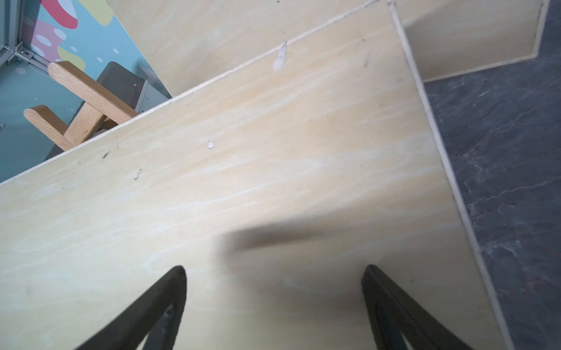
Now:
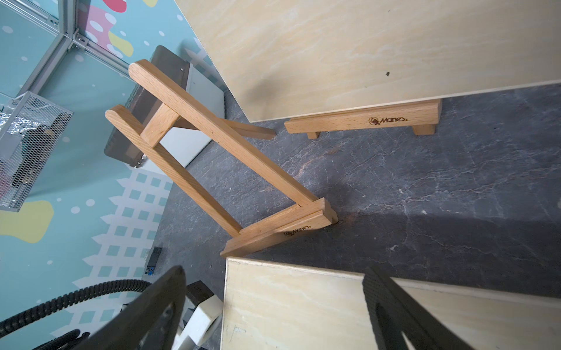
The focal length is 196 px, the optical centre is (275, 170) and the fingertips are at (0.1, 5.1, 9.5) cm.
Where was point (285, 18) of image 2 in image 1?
[211, 36]
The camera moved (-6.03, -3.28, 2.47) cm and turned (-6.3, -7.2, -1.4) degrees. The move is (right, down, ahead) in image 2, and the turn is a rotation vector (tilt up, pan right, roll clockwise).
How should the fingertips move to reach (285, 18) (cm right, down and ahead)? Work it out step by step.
In image 1: (211, 36)
Lens distortion: small
With the camera's turn undone = (211, 36) rotated by (6.3, 7.2, 1.4) degrees = (237, 6)
Shift in x = 237 - 285 = -48 px
Pixels from centre = 237 - 275 = -38 px
Depth = (focal length × move right - pixels from centre × move ahead) / shift = (196 × (-6.03) - (-38) × 2.47) / (-48) = (-1181.88 - (-93.86)) / (-48) = -1088.02 / (-48) = 22.7 cm
Right of the camera ≈ 1.2 cm
Down from the camera ≈ -16.4 cm
From the fingertips = (right, down, depth) - fingertips = (1.2, -16.4, 22.7) - (0.1, 5.1, 9.5) = (1.1, -21.5, 13.2) cm
Between the fingers? no
